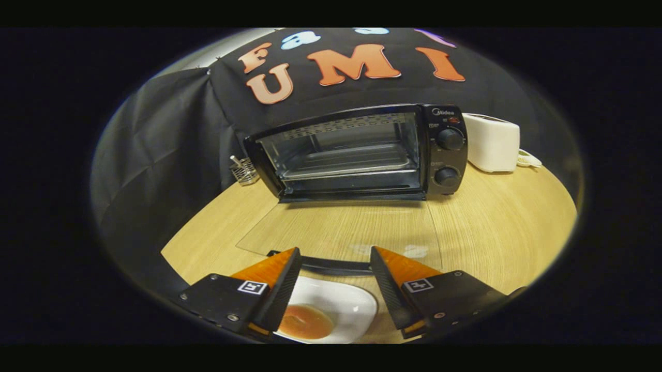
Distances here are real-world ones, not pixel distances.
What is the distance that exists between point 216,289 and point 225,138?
1.355 m

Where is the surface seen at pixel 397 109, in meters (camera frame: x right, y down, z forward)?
(0.085, -0.131, 0.193)

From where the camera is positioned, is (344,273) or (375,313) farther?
(344,273)

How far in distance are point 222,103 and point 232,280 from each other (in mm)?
1361

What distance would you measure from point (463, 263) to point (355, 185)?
232 millimetres

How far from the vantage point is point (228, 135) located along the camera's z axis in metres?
1.051

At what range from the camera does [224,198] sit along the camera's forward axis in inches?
24.16

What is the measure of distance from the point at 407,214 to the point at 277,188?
272 mm

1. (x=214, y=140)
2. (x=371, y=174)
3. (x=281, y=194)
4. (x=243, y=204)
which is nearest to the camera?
(x=371, y=174)

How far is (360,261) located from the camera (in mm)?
214

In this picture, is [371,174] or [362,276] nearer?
[362,276]

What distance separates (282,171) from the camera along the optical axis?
360 mm

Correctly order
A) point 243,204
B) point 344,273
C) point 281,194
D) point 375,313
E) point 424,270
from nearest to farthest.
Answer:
point 424,270 < point 375,313 < point 344,273 < point 281,194 < point 243,204

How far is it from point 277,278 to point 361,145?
0.422 m

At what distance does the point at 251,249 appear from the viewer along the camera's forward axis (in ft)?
0.938

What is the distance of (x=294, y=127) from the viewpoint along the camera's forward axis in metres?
0.257

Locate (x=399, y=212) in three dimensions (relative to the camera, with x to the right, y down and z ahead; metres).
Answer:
(0.109, 0.038, 0.276)

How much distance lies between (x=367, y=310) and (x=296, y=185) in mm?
296

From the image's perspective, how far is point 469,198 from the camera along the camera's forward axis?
0.806 feet

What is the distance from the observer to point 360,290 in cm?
16.6

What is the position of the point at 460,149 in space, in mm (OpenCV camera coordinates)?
(181, -72, 188)

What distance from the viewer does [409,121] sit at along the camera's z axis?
22.2cm

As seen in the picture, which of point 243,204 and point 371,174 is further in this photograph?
point 243,204
